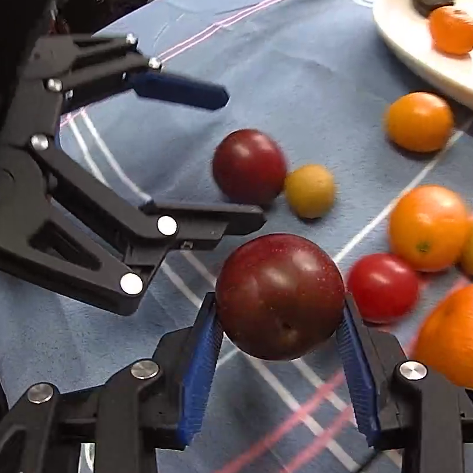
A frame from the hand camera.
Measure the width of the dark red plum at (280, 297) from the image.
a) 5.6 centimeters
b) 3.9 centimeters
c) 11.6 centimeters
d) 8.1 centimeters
b)
